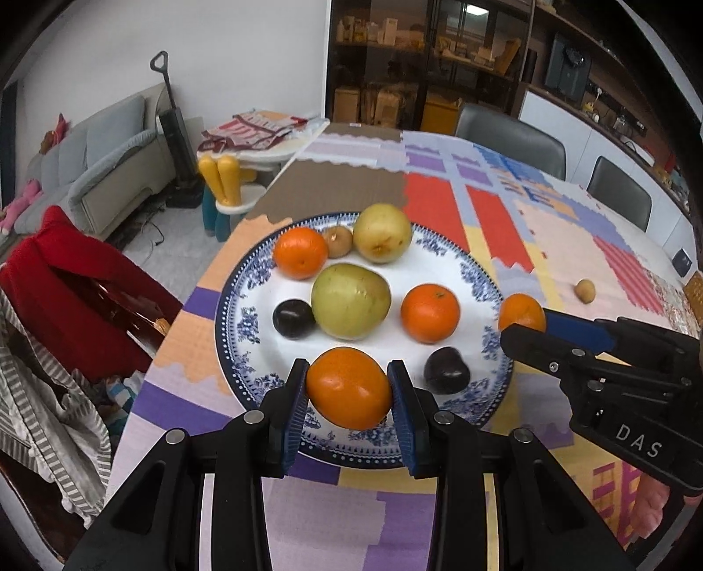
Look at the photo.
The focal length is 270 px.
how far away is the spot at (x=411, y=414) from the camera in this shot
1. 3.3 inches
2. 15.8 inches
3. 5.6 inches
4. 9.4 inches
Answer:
1
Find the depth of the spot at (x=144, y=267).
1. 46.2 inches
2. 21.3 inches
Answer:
1
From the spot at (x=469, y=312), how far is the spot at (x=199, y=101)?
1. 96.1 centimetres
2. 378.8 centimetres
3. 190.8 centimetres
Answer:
3
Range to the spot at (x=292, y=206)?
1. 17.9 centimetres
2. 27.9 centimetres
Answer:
2
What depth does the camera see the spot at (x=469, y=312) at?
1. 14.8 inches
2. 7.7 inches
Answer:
2
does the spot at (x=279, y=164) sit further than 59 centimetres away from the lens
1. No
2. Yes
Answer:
2
